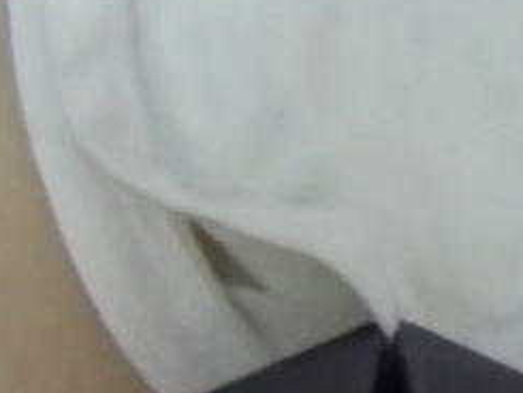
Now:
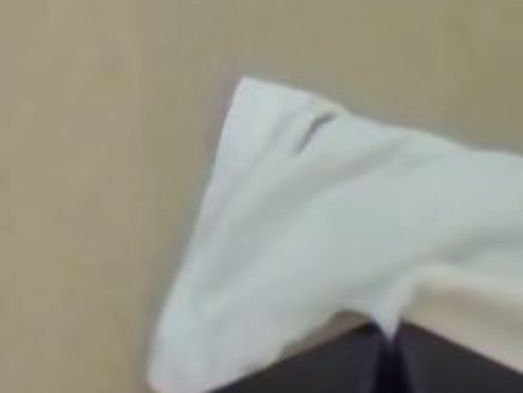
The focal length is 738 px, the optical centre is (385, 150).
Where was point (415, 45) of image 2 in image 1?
out of view
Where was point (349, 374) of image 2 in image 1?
on the gripper
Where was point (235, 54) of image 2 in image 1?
out of view
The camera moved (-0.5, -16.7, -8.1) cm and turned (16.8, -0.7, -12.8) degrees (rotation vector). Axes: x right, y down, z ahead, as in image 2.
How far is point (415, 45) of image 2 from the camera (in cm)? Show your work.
Same point in image 1: out of view, so can't triangulate
Estimated depth ≈ 35.8 cm
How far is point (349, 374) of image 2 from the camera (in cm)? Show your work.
Same point in image 1: it moves with the camera, so can't triangulate
Estimated depth ≈ 8.0 cm
